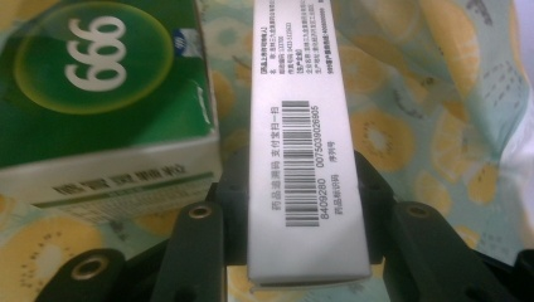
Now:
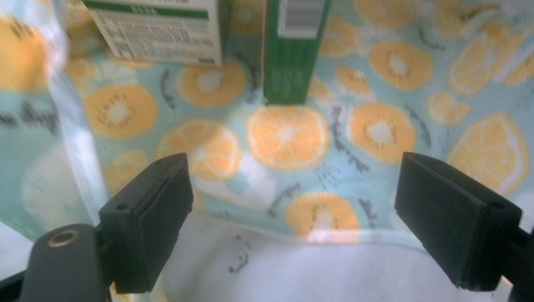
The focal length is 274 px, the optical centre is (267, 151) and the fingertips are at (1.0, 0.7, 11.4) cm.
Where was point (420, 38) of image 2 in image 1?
[396, 103]
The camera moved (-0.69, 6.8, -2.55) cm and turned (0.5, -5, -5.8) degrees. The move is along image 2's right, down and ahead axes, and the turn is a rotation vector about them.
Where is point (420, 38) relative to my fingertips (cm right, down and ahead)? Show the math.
Same point in image 1: (396, 103)
Lens distortion: small
Without the rotation = (396, 103) rotated by (-0.5, 5, 5.8) degrees = (431, 118)
Disparity in y = 118 − 38 = 80 px
Pixels from centre = 118 − 151 = -33 px
Depth = (focal length × move down − pixels from centre × move ahead) ÷ disparity = (274 × 6.8 − (-33) × (-2.55)) ÷ 80 = (1863.2 − 84.15) ÷ 80 = 1779.05 ÷ 80 = 22.2 cm
Right of the camera = (x − centre x) × depth ÷ focal length = (420 − 267) × 22.2 ÷ 274 = 12.4 cm
Down from the camera = (y − centre y) × depth ÷ focal length = (38 − 151) × 22.2 ÷ 274 = -9.2 cm
From the fingertips = (right, down, depth) − fingertips = (12.4, -9.2, 22.2) − (1.0, 0.7, 11.4) = (11.4, -9.9, 10.8) cm
Between the fingers? no
